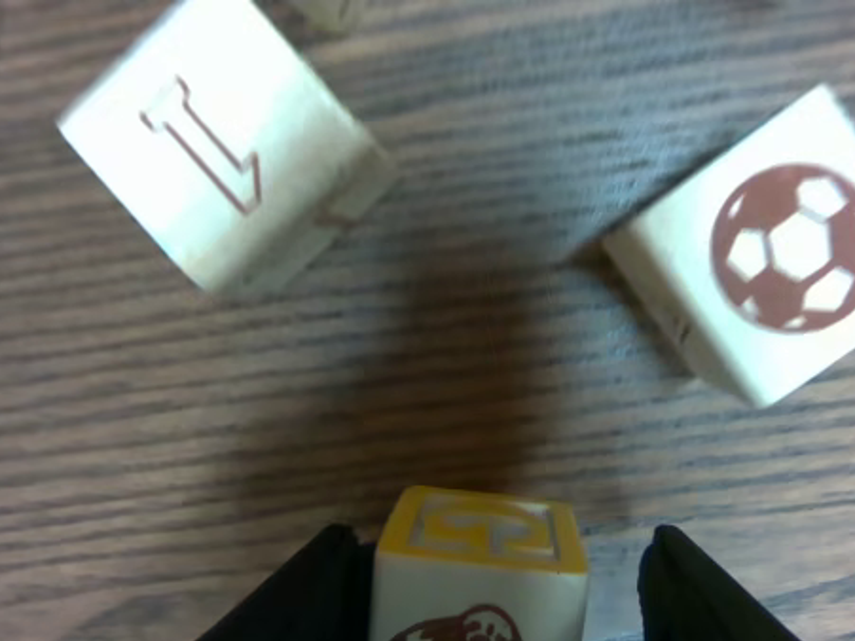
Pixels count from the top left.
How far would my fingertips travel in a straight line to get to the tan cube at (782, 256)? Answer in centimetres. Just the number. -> 6.1
